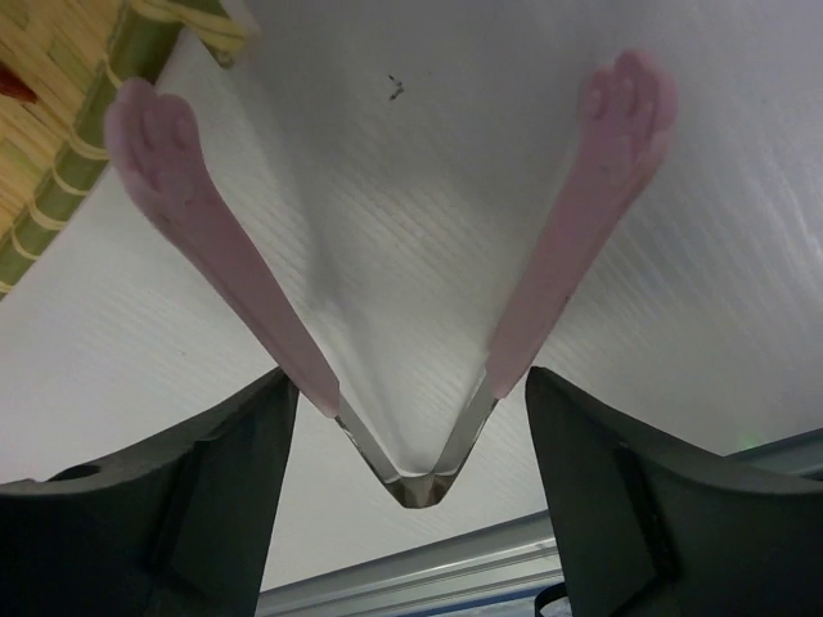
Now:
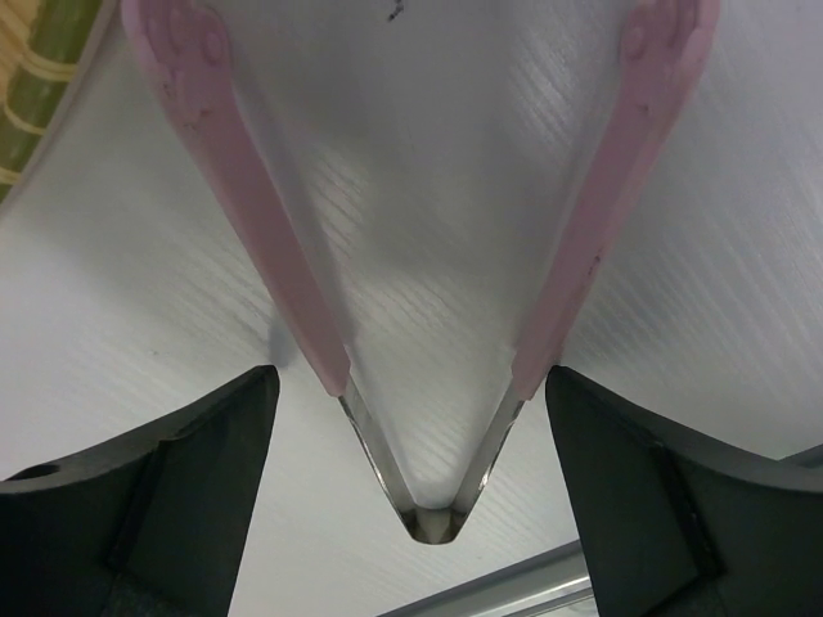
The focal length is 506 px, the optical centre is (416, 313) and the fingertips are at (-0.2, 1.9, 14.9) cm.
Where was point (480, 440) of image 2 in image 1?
[458, 421]
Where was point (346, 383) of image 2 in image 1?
[339, 403]
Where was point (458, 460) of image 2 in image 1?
[441, 436]
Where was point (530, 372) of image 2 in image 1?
[502, 375]
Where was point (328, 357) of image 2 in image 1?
[321, 387]
